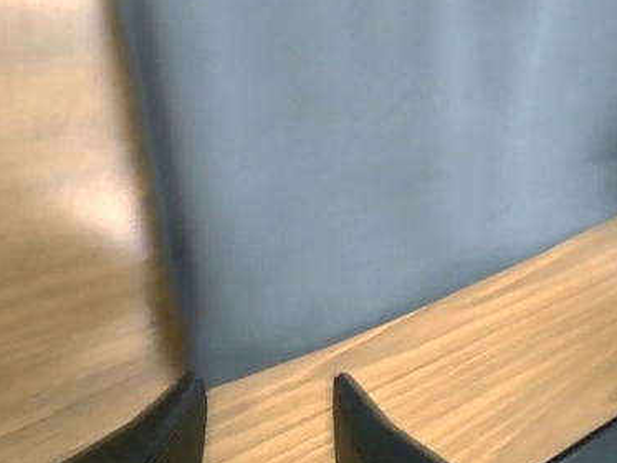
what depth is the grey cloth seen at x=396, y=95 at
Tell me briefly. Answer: Close to 20.8 cm.
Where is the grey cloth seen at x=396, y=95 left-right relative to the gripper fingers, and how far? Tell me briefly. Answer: 4.0 cm to the right or so.
